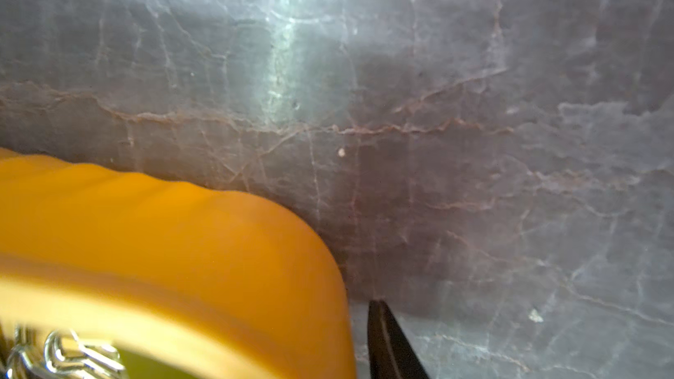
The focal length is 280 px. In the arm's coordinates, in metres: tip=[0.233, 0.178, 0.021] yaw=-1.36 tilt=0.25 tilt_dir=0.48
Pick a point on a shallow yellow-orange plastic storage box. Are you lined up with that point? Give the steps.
Shallow yellow-orange plastic storage box: at (265, 313)
Spot straight below the gripper: (334, 293)
Gap right in the image ~ -0.014 m
Gap up in the image ~ 0.025 m (measured parallel to the ground, though from here the point appears below the landing spot)
Image right, in the arm's axes = (cos(yaw), sin(yaw)) = (cos(-1.36), sin(-1.36)) = (0.209, -0.978)
Image up, in the arm's axes = (-sin(yaw), cos(yaw)) = (0.978, 0.209)
Move = gap right * image right + gap up * image up = -0.014 * (0.209, -0.978) + 0.025 * (0.978, 0.209) = (0.022, 0.019) m
Target = tip + move = (0.233, 0.178) + (0.022, 0.019) = (0.255, 0.197) m
Distance to move = sqrt(0.022**2 + 0.019**2) = 0.029 m
Lined up (within 0.02 m)? 0.029 >= 0.02, so no
